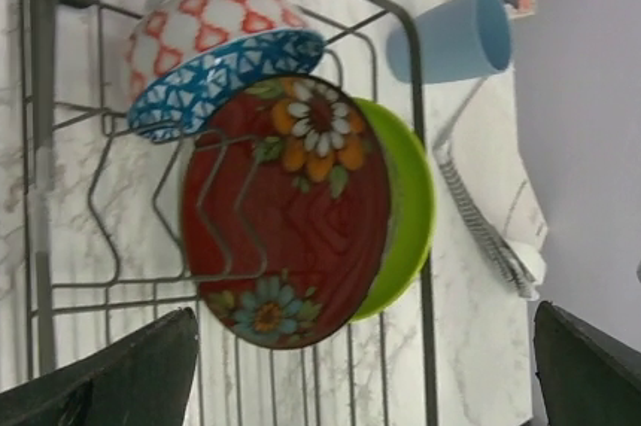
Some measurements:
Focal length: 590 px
Input: In which direction, left or right, would the light blue cup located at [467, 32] travel across the frame if it were brought toward the middle?
Output: left
Input: With the camera held level facing north, which way from centre lies the light blue cup, east or west?
Output: east
